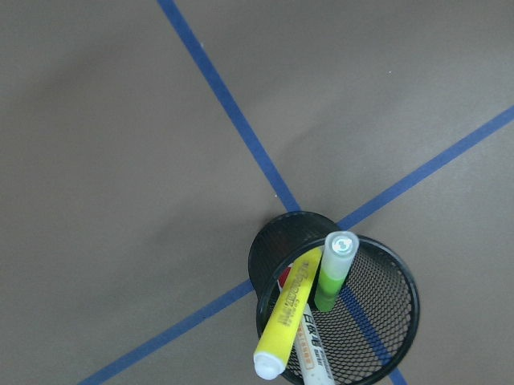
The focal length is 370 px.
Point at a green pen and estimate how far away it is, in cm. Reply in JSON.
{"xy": [341, 244], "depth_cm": 18.4}
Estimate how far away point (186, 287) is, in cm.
28.3
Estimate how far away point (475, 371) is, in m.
0.32
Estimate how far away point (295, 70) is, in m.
0.27
